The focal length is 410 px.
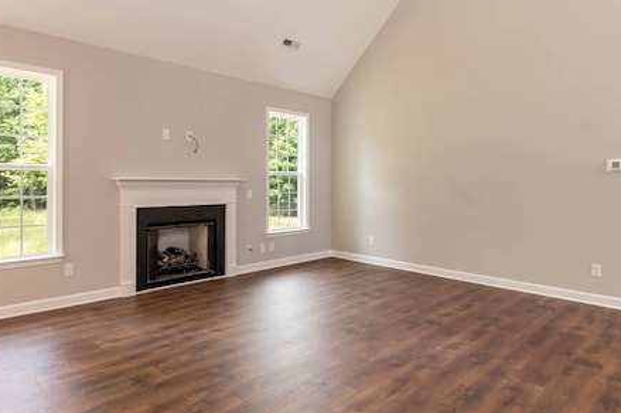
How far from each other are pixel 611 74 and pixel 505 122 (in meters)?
1.03

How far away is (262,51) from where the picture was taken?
5002 mm

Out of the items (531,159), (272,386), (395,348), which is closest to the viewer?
(272,386)

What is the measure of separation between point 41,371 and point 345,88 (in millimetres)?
5215

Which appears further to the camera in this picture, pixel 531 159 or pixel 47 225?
pixel 531 159

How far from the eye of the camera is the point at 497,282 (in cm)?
484

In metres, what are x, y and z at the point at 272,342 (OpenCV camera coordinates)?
(-0.29, 1.02, 3.13)

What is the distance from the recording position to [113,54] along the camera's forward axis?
13.4 feet

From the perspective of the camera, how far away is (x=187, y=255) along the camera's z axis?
5062 millimetres

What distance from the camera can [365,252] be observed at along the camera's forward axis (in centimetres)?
615

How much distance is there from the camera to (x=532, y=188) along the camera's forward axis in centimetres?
454

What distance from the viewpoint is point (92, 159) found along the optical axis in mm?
3996

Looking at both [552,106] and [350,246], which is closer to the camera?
[552,106]

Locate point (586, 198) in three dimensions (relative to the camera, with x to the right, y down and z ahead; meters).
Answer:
(2.76, -0.09, 4.19)

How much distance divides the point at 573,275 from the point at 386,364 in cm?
269

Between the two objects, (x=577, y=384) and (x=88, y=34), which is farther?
(x=88, y=34)

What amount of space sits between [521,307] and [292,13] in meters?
4.01

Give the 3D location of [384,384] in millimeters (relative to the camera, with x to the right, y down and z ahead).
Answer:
(442, 1072, 2552)

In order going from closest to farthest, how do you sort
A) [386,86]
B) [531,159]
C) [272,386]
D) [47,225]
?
1. [272,386]
2. [47,225]
3. [531,159]
4. [386,86]

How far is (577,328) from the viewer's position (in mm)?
3544

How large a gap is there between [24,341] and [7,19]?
104 inches

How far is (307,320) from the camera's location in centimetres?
364

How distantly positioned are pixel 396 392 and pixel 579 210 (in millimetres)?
3035
